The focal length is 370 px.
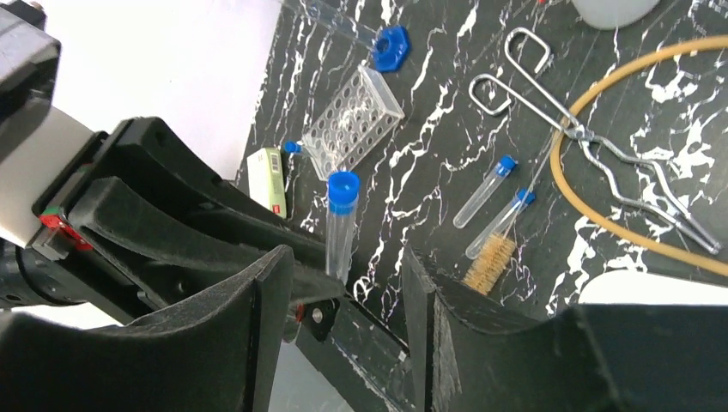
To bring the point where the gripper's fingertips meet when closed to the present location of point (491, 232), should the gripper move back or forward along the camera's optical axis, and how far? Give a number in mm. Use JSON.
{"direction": "forward", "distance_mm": 199}

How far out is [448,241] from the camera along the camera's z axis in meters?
0.388

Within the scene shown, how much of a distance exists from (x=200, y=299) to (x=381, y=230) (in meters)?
0.368

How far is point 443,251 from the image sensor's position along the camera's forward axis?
0.392 metres

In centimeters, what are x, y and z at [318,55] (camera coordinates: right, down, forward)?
(-6.9, -23.0, 55.2)

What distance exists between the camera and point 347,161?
1.616ft

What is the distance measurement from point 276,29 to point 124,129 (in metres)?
0.548

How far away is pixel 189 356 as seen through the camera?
61 millimetres

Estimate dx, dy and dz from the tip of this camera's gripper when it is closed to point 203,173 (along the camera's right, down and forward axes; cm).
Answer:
(-7.1, -3.5, 3.2)

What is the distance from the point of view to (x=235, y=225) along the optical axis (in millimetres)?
185

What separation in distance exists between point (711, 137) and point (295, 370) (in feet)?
1.804

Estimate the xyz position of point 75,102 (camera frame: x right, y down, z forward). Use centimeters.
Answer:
(-43.7, -16.2, 55.7)

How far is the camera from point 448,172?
0.391 m

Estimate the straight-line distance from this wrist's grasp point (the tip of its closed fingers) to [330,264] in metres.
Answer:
0.044

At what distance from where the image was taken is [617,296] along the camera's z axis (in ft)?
0.880

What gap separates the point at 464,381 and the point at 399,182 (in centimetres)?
38.0

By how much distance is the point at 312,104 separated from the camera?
0.557 meters

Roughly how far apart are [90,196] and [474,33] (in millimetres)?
365

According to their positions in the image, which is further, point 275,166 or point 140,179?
point 275,166

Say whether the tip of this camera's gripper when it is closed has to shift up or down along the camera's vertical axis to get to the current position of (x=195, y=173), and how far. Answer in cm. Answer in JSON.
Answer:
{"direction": "up", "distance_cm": 3.5}

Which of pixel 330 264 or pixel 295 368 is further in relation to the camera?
pixel 295 368

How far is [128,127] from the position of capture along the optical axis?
6.51 inches

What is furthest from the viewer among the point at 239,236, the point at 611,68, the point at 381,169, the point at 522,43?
the point at 381,169

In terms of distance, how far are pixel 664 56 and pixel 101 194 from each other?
13.91 inches

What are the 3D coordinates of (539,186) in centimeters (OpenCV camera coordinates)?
(15.4, -2.0, 32.6)

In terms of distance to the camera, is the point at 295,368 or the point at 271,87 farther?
the point at 271,87

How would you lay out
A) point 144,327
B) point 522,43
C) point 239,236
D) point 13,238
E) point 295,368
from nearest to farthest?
point 144,327, point 13,238, point 239,236, point 522,43, point 295,368
